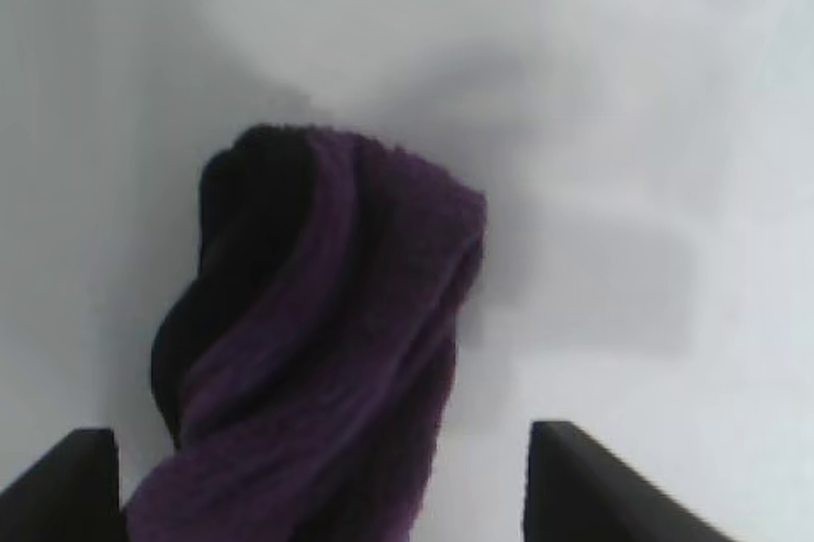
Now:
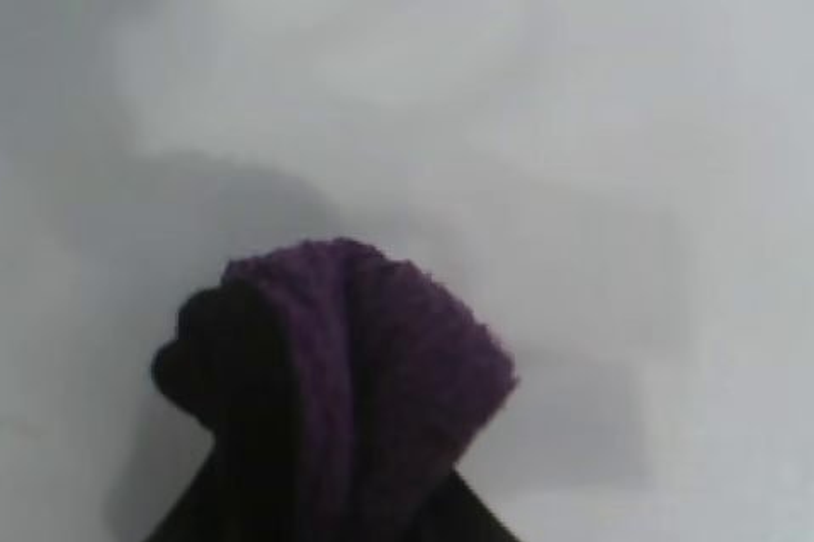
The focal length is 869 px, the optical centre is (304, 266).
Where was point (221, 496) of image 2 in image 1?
on the gripper
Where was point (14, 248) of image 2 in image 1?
out of view
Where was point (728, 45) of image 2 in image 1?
out of view
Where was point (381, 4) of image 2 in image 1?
out of view
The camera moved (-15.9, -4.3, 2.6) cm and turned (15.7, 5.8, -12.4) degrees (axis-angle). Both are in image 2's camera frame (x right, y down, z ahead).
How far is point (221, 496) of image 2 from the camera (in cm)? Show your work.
In image 1: it moves with the camera, so can't triangulate
Depth by eye ~ 9.6 cm
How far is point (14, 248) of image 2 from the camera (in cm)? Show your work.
In image 1: out of view, so can't triangulate
Depth by eye ~ 17.2 cm
